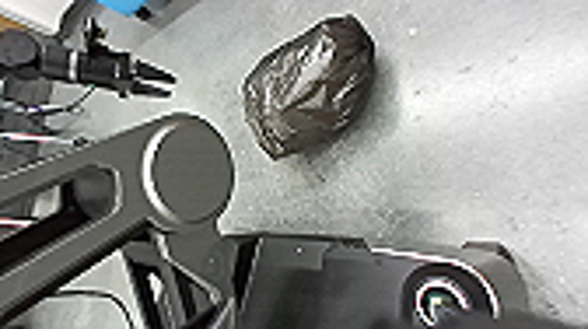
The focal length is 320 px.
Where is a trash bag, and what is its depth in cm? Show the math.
Pixel: (306, 85)
Opposite edges: (252, 124), (372, 52)
Apparent size = √((372 − 252)² + (124 − 52)²) = 140 px
Real size ≈ 32.1 cm
Depth = focal length × real size ÷ apparent size = 320 × 32.1 ÷ 140 = 73.4 cm
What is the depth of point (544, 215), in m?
0.552
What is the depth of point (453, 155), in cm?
66.5
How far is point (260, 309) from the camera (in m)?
0.571
